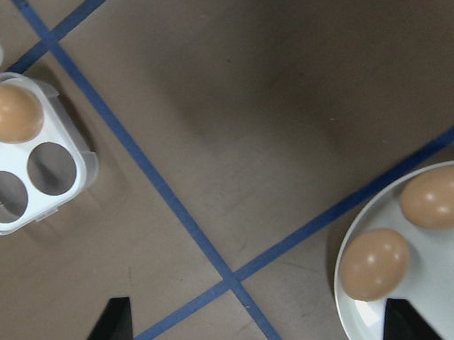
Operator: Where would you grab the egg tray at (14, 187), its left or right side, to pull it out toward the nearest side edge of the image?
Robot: Left.
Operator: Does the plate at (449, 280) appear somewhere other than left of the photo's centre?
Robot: Yes.
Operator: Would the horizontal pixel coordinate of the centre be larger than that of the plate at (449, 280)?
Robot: No.
